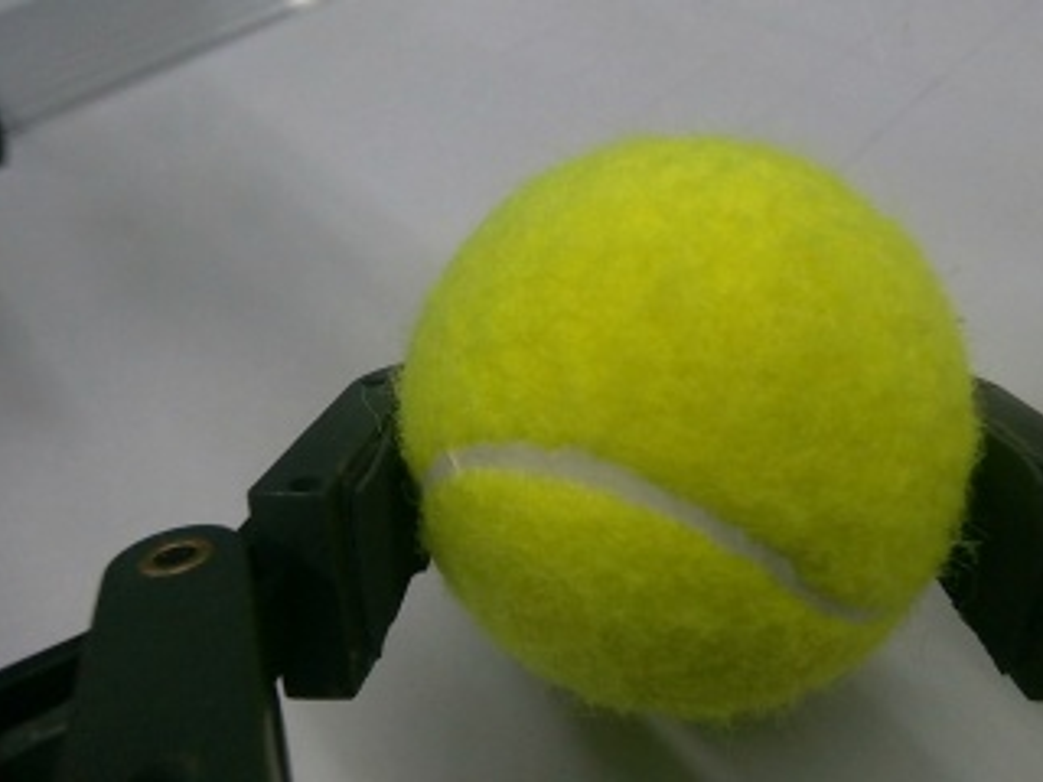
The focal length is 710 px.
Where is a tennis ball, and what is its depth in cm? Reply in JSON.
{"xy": [689, 428], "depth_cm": 4.9}
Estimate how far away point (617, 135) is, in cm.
20.1
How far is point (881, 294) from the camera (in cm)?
5.4
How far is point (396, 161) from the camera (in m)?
0.198
